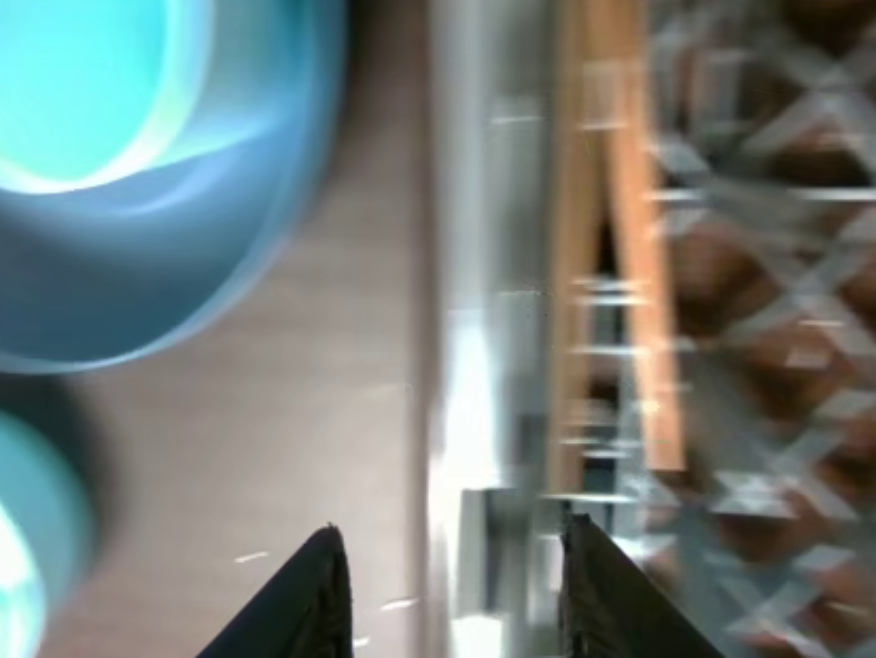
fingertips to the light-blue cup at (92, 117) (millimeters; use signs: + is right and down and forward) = (-80, -50, +89)
